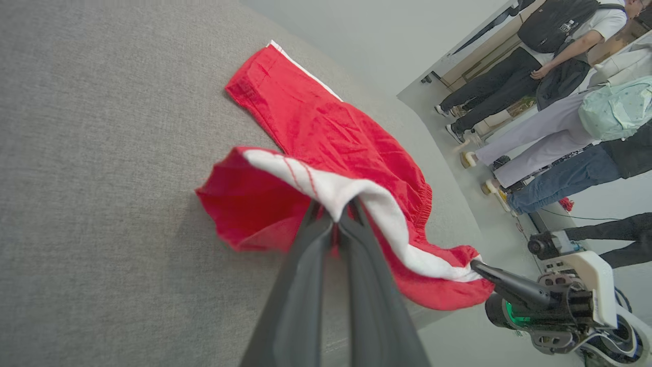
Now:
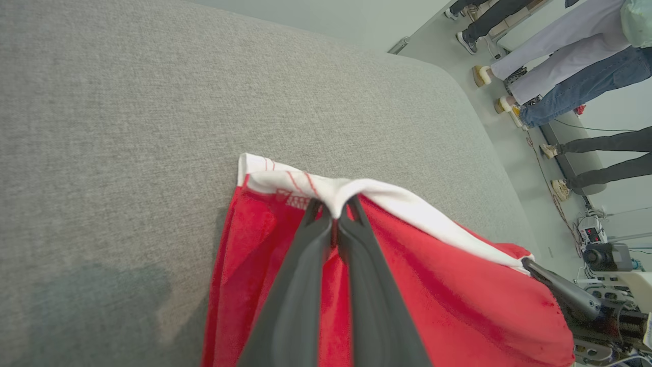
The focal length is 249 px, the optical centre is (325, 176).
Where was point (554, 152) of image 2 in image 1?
hidden
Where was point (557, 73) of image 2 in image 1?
[533, 161]
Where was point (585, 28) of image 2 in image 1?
[552, 125]
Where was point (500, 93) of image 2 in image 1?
[486, 176]
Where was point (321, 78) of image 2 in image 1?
[310, 51]
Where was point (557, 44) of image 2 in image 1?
[530, 137]
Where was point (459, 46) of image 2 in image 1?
[448, 135]
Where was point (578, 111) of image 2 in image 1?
[567, 207]
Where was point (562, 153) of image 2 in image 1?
hidden
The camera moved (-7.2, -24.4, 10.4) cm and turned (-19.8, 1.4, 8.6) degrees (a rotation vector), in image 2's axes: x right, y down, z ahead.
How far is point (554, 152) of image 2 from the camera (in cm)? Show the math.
In image 1: hidden, so can't triangulate
Depth ≈ 199.8 cm
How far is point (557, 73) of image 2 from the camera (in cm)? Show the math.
In image 1: (533, 161)
Lens distortion: too large to triangulate
Depth ≈ 138.7 cm
